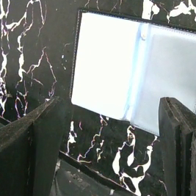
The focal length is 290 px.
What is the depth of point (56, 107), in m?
0.129
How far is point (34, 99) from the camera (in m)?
0.358
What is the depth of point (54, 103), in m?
0.129
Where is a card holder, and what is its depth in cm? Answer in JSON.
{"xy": [144, 70], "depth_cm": 26.8}
